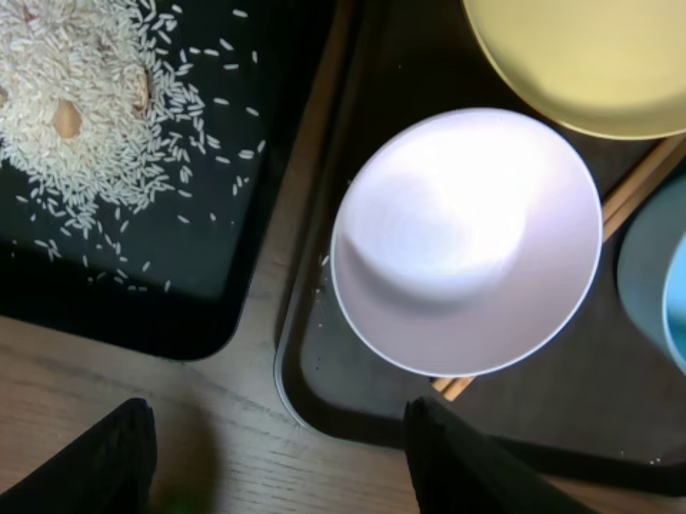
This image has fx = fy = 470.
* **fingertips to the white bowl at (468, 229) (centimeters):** 18
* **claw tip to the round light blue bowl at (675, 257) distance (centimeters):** 21
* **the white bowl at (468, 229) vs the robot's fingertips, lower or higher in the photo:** higher
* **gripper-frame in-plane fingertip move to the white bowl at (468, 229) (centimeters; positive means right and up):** 10, -2
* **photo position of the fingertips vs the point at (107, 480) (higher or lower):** higher
